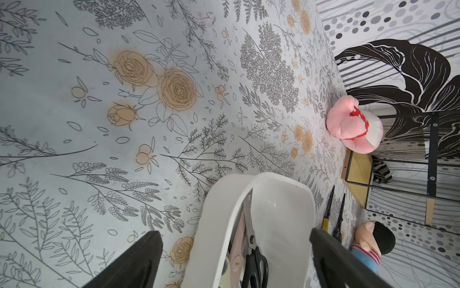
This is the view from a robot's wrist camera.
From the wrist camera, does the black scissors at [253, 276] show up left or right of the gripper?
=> right
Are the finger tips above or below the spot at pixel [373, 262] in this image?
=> above
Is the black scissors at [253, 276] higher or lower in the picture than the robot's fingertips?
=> lower
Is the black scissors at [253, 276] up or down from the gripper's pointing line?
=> down
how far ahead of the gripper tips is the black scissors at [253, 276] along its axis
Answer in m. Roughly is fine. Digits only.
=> 0.05
